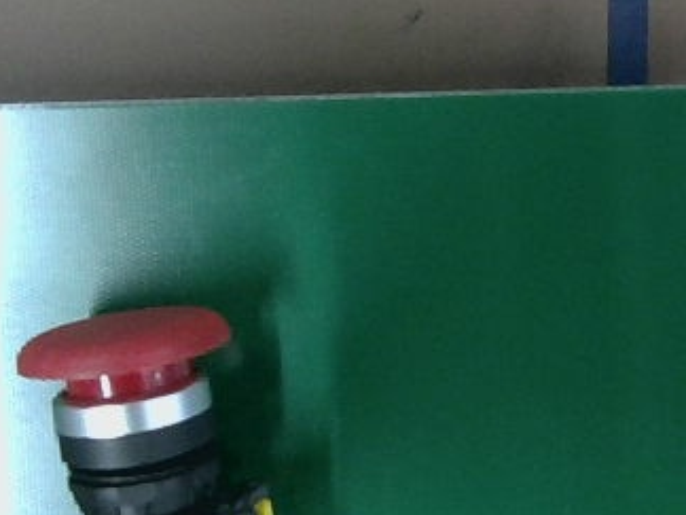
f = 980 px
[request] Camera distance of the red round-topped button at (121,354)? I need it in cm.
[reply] Approximately 17.5 centimeters
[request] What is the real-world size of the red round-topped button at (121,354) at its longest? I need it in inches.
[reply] Approximately 1.5 inches
